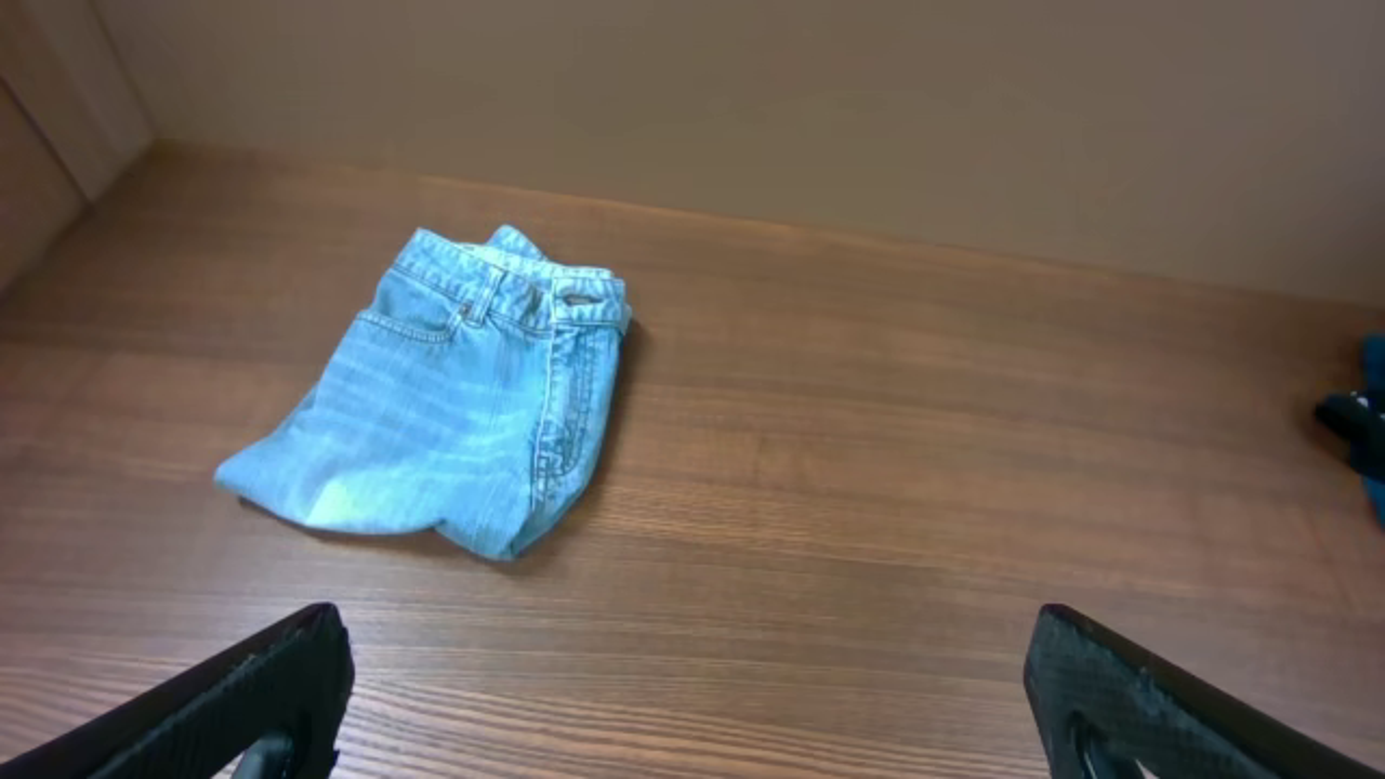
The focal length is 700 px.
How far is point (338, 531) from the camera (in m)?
0.481
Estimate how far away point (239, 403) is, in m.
0.533
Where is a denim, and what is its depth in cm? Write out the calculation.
Position in the image: (440, 436)
Endpoints: (356, 533), (577, 269)
Size in the image = √((577 − 356)² + (533 − 269)²) = 344 px
Real size ≈ 25.5 cm
Depth = focal length × real size ÷ size in the image = 700 × 25.5 ÷ 344 = 51.9 cm
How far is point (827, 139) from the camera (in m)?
0.671
